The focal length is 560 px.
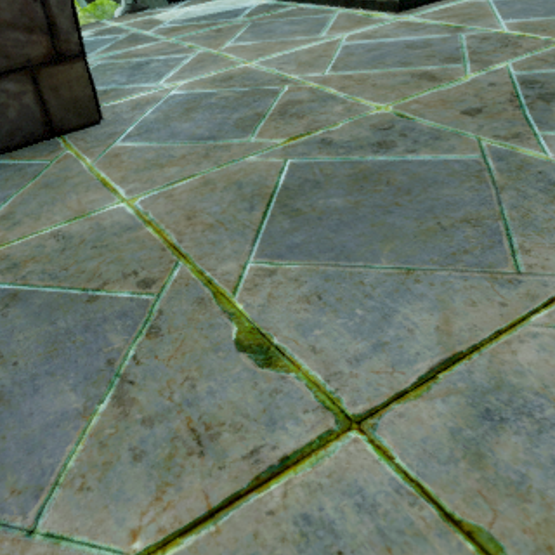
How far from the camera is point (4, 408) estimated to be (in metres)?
1.17

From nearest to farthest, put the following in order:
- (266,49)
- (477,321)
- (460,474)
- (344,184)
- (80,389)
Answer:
(460,474) → (80,389) → (477,321) → (344,184) → (266,49)

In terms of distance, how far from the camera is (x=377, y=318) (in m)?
1.33

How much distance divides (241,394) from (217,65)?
105 inches

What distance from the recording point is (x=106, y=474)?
1034mm

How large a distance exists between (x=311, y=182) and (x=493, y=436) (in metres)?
1.07

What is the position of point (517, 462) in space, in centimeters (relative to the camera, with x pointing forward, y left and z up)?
(102, -39, -30)

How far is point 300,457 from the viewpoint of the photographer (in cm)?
105

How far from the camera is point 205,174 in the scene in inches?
80.3

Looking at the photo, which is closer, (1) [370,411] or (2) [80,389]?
(1) [370,411]

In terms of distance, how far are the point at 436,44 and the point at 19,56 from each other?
2270 mm

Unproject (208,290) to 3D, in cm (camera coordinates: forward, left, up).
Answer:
(146, 19, -3)

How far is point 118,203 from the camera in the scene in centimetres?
191

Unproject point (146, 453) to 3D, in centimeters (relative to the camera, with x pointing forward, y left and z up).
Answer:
(107, 25, -33)

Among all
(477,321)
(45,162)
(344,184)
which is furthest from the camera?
(45,162)

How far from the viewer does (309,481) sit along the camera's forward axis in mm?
1007

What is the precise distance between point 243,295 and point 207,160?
895 mm

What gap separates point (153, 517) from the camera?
0.96 m

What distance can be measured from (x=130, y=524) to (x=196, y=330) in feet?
1.57

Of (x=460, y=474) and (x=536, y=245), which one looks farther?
(x=536, y=245)

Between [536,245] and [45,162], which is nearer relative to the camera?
[536,245]

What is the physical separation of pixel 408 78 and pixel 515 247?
150 centimetres

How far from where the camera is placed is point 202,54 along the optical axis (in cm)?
358
